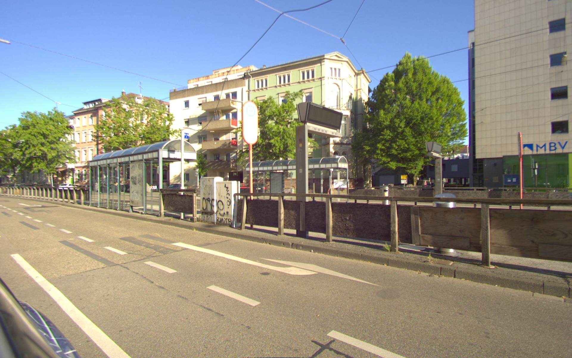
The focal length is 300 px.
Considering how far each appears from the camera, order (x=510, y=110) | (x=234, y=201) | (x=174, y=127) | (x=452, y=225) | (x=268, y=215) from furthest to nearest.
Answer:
1. (x=174, y=127)
2. (x=510, y=110)
3. (x=234, y=201)
4. (x=268, y=215)
5. (x=452, y=225)

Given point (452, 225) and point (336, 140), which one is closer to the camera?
point (452, 225)

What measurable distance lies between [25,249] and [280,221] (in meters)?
5.84

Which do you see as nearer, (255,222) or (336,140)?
(255,222)

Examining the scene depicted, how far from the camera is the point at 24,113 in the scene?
5319cm

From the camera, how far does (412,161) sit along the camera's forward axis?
101ft

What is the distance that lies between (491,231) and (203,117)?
43.8 meters

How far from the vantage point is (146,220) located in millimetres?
11050

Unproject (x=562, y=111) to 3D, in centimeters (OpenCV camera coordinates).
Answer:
(2740, -629, 2906)

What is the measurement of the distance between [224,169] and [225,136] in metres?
5.00

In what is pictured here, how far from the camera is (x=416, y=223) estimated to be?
533 centimetres

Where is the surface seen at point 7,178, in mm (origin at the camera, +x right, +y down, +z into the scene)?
(-69089, 86, 74830)

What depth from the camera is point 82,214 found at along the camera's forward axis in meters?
14.3

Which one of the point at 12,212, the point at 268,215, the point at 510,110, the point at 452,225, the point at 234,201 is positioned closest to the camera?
the point at 452,225

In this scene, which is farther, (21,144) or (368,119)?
(21,144)

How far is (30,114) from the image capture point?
2098 inches

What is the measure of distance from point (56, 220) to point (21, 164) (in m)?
66.8

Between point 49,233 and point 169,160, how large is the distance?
6.06 m

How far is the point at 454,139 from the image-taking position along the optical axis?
1252 inches

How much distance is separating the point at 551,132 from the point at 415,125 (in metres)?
14.2

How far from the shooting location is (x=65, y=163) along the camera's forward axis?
177 ft

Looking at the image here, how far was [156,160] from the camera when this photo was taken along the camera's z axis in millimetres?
12718

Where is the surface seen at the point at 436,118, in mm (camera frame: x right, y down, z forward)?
(15250, -5698, 29247)
